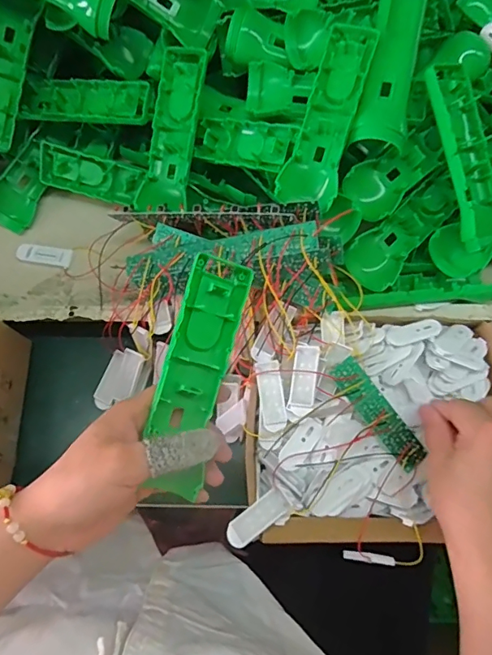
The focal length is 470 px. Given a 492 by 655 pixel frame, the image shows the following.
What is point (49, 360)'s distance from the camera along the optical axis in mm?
469

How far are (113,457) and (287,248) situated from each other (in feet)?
0.693

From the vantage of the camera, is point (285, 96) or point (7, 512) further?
point (285, 96)

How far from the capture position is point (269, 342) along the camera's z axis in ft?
1.326

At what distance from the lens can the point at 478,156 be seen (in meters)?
0.404

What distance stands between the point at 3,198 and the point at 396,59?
392 mm

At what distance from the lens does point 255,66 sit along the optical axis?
0.426 metres

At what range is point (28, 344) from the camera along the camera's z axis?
0.466 m

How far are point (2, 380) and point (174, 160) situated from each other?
0.252m

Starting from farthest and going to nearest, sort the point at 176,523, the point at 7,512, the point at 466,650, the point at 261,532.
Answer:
the point at 176,523 > the point at 261,532 > the point at 466,650 > the point at 7,512

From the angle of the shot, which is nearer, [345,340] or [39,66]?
[345,340]

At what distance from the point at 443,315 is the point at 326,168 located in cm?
16.5

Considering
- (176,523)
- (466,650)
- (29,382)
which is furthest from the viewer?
(176,523)

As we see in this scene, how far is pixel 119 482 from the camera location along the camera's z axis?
0.889ft

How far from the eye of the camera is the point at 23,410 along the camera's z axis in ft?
1.466

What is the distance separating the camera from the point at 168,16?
1.429ft

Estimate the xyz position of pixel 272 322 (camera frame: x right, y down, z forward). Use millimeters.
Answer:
(23, -5, 410)

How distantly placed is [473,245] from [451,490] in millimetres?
205

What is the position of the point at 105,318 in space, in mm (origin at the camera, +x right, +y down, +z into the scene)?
(-129, -8, 439)

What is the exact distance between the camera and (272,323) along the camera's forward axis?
0.409 metres

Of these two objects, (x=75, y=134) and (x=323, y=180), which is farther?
(x=75, y=134)

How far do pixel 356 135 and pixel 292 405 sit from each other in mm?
229

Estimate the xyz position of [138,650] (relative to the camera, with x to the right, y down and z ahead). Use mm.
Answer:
(-58, 176, 258)
